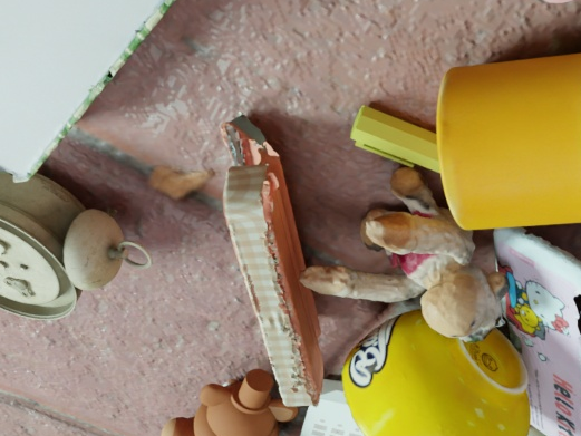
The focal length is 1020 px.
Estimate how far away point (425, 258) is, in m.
0.513
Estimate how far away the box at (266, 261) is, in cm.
57.1
